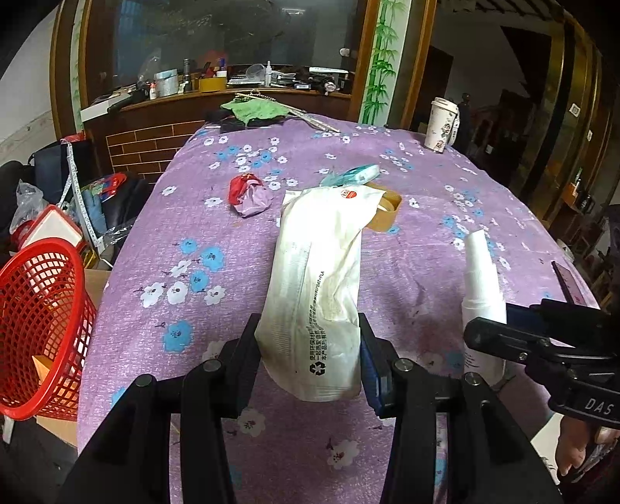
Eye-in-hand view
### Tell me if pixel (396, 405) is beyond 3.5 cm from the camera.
Yep

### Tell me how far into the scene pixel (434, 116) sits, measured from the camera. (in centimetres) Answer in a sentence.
From the lens, pixel (434, 116) is about 58 cm away.

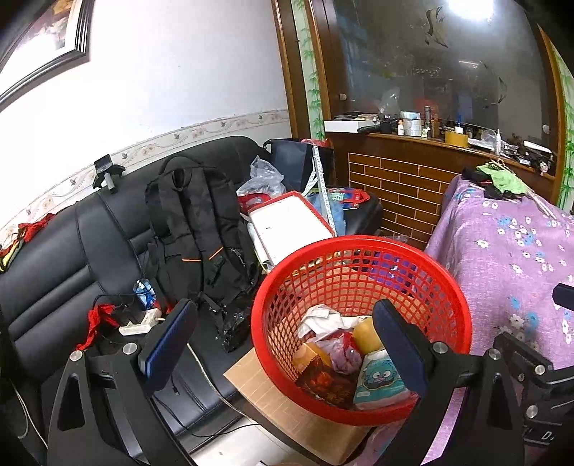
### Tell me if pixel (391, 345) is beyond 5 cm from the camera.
Yep

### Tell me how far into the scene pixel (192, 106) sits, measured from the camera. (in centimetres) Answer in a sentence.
From the lens, pixel (192, 106) is about 98 cm away.

